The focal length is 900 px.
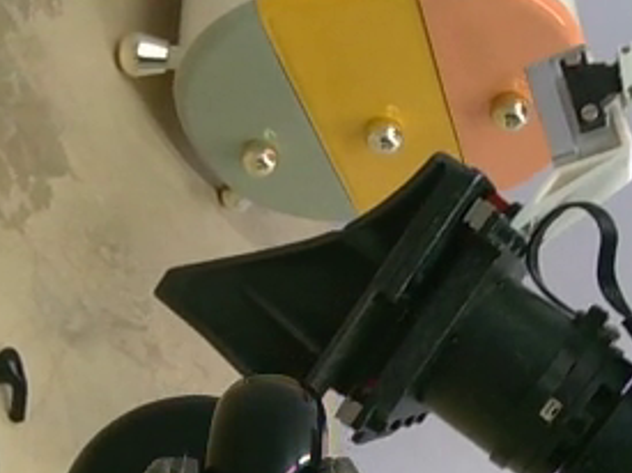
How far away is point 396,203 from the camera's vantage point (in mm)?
297

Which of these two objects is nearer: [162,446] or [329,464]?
[329,464]

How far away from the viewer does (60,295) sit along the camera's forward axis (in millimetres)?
424

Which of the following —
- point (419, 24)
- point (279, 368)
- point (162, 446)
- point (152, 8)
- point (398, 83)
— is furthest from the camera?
point (152, 8)

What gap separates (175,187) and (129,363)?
13.8cm

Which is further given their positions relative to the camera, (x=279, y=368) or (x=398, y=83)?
(x=398, y=83)

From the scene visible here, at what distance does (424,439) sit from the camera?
85.5 centimetres

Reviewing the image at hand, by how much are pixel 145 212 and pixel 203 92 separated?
0.250ft

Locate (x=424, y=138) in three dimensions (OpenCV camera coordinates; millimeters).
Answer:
(65, -58, 551)

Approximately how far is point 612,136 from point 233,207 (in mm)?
391

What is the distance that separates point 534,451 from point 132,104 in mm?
335

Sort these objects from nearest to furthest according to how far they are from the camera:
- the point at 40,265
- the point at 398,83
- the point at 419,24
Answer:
the point at 40,265 < the point at 419,24 < the point at 398,83

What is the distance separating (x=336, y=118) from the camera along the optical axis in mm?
533

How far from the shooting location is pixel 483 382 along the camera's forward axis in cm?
29.3

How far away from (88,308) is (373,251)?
0.20m

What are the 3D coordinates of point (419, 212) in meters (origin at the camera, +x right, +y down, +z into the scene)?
(0.033, -0.007, 0.291)

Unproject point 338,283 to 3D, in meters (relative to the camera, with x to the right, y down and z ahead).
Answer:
(0.008, 0.017, 0.309)

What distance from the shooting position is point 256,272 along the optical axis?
0.32 m

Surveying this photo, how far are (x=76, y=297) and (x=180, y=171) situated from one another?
16.6 centimetres

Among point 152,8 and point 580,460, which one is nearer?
point 580,460

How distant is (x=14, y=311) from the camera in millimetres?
386

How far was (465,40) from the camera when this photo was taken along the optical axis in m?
0.48

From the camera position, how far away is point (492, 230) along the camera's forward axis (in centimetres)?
28.8
